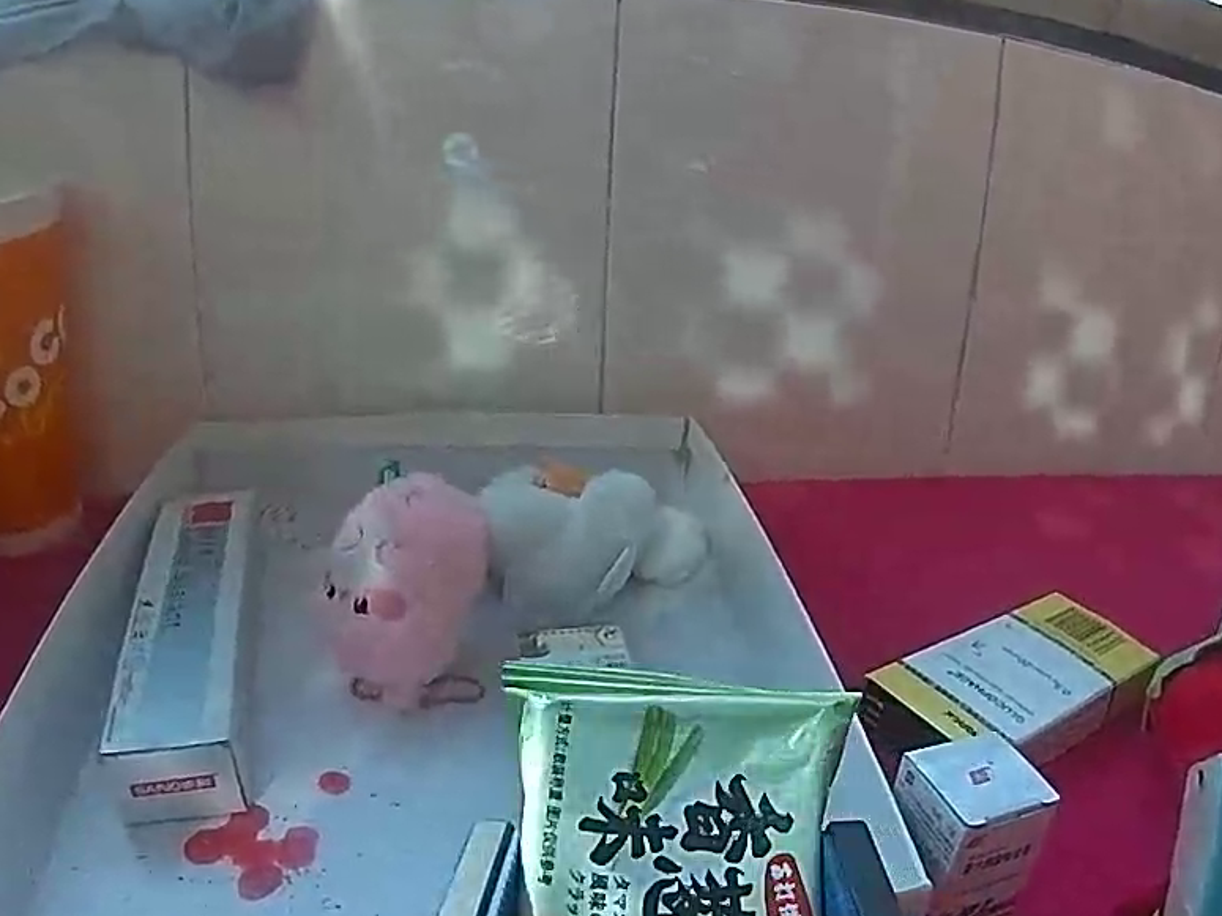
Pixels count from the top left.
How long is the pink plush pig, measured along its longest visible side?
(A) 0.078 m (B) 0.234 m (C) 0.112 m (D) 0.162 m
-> A
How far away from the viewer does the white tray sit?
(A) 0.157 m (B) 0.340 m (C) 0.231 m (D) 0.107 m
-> C
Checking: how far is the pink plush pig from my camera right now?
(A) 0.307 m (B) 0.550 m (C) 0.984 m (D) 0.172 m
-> A
